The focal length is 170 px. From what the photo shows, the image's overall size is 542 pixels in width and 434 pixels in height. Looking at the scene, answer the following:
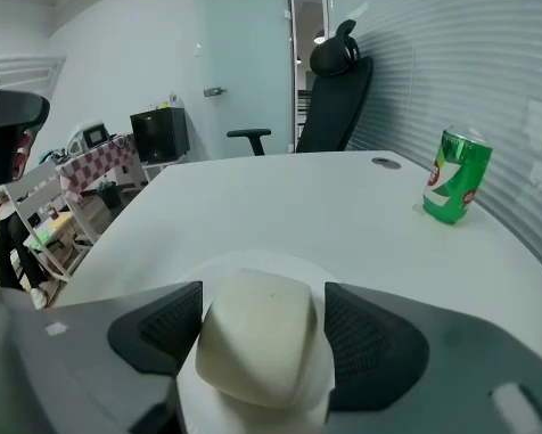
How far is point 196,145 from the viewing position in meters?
1.739

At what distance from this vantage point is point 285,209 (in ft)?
0.721

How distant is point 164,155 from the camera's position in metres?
1.446

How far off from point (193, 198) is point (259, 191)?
10.4 cm

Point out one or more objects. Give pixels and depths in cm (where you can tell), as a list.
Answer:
- pale bun (257,337): 6.5 cm
- green can (457,178)

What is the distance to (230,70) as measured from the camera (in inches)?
51.42

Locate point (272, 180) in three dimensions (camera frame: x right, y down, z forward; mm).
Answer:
(3, -62, 287)

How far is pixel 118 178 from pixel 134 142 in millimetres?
832

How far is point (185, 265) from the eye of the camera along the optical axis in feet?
0.503

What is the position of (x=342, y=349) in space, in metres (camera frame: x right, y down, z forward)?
(0.033, 0.062, 0.067)

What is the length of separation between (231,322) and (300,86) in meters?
2.065

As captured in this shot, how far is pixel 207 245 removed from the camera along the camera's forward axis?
0.174m

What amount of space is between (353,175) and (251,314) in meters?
0.295

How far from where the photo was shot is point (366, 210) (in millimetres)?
210

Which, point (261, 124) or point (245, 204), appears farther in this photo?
point (261, 124)

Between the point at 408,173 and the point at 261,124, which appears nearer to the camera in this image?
the point at 408,173

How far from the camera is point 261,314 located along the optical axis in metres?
0.071
